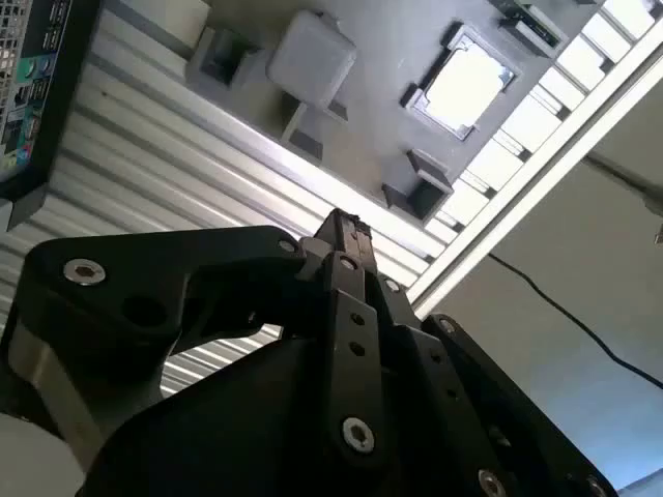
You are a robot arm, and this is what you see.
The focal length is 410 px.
**what depth is the bright square seen at (466, 87) at**
I'd estimate 28.1 cm.

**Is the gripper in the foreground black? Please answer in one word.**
Yes

**Find the depth of pixel (491, 398).**
I'd say 9.6 cm.

**Please give distance of pixel (491, 398) from pixel (564, 203).**
~128.8 cm

**Tell me how far it is between the bright square seen at (466, 87) and pixel (42, 396).**
28.9 cm

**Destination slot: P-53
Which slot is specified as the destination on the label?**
P-53

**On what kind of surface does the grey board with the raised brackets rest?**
A ribbed metal surface

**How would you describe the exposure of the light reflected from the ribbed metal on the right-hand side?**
Overexposed, with strong glare

